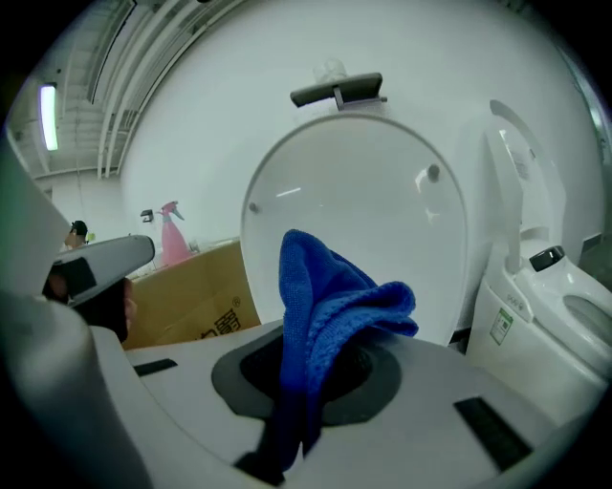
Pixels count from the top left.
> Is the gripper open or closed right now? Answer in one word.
Closed
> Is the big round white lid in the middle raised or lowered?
The round white lid is raised upright against the wall.
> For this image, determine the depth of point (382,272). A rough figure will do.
Measured from the camera, point (382,272) is 19 cm away.
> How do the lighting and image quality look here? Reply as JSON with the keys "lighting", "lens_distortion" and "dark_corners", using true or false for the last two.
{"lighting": "bright indoor", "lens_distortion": true, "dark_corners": true}
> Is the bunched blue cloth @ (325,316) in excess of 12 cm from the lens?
nope
